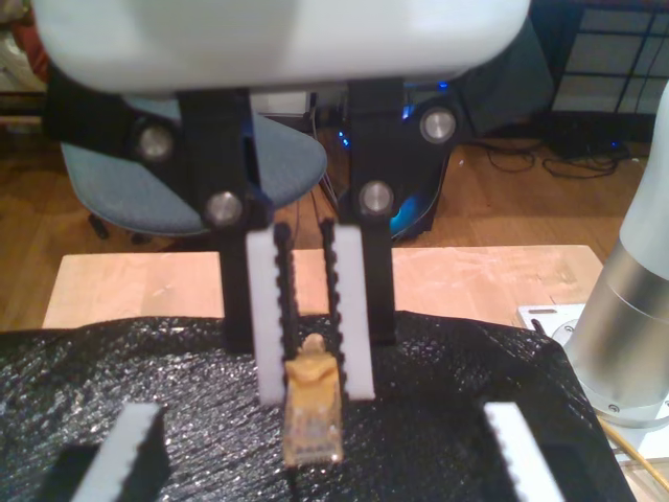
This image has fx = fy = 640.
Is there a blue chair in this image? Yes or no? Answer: Yes
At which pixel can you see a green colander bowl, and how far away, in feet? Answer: I don't see the green colander bowl anywhere in the frame.
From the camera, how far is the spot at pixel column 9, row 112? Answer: The spot at pixel column 9, row 112 sits about 7.5 feet away.
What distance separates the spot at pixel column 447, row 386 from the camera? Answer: That's 1.6 feet.
